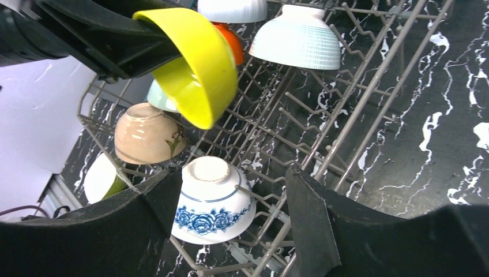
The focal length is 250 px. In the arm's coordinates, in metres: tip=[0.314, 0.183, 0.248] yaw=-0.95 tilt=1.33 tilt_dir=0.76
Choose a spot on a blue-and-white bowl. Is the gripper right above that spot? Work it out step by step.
Blue-and-white bowl: at (216, 210)
Going straight down, the gripper lands at: (327, 213)
Gap right in the picture ~ -0.081 m
Gap up in the picture ~ -0.005 m
Picture right, in the arm's axes = (cos(yaw), sin(yaw)) = (cos(-0.95), sin(-0.95)) = (0.582, -0.813)
Picture up, in the arm's axes = (-sin(yaw), cos(yaw)) = (0.813, 0.582)
Move = gap right * picture right + gap up * picture up = -0.081 * (0.582, -0.813) + (-0.005) * (0.813, 0.582) = (-0.051, 0.063) m
Goal = tip + move = (0.314, 0.183) + (-0.051, 0.063) = (0.263, 0.246) m
Length of the move = sqrt((-0.051)**2 + 0.063**2) = 0.081 m
Lined up (within 0.02 m)? 0.081 >= 0.02, so no
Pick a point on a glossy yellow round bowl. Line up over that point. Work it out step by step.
Glossy yellow round bowl: at (198, 78)
Going straight down, the gripper lands at: (327, 213)
Gap right in the picture ~ -0.022 m
Gap up in the picture ~ 0.070 m
Picture right, in the arm's axes = (cos(yaw), sin(yaw)) = (cos(-0.95), sin(-0.95)) = (0.582, -0.813)
Picture up, in the arm's axes = (-sin(yaw), cos(yaw)) = (0.813, 0.582)
Move = gap right * picture right + gap up * picture up = -0.022 * (0.582, -0.813) + 0.070 * (0.813, 0.582) = (0.044, 0.059) m
Goal = tip + move = (0.314, 0.183) + (0.044, 0.059) = (0.358, 0.242) m
Length of the move = sqrt(0.044**2 + 0.059**2) = 0.074 m
Lined up already (within 0.02 m)? 0.074 >= 0.02, so no
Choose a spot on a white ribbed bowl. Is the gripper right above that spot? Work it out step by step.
White ribbed bowl: at (296, 41)
Going straight down, the gripper lands at: (327, 213)
Gap right in the picture ~ 0.029 m, after correcting for the viewing angle (in raw pixels, the point is left of the landing spot)
Gap up in the picture ~ 0.155 m
Picture right, in the arm's axes = (cos(yaw), sin(yaw)) = (cos(-0.95), sin(-0.95)) = (0.582, -0.813)
Picture up, in the arm's axes = (-sin(yaw), cos(yaw)) = (0.813, 0.582)
Move = gap right * picture right + gap up * picture up = 0.029 * (0.582, -0.813) + 0.155 * (0.813, 0.582) = (0.143, 0.067) m
Goal = tip + move = (0.314, 0.183) + (0.143, 0.067) = (0.457, 0.250) m
Length of the move = sqrt(0.143**2 + 0.067**2) = 0.158 m
Lined up (within 0.02 m)? 0.158 >= 0.02, so no
